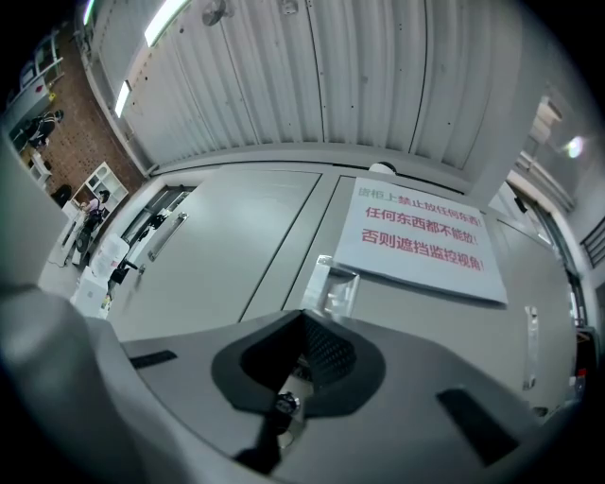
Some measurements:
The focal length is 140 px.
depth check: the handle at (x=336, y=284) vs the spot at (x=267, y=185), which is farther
The spot at (x=267, y=185)
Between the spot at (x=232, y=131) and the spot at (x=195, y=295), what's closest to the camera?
The spot at (x=195, y=295)
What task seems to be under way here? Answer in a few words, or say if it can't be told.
Can't be told from the photo
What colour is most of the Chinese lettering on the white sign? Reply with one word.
Red
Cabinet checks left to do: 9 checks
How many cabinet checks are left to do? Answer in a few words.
9 checks
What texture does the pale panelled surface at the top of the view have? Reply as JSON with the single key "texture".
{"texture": "ridged"}
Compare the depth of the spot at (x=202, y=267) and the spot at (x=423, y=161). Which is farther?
The spot at (x=423, y=161)
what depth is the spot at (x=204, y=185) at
~11.0 in
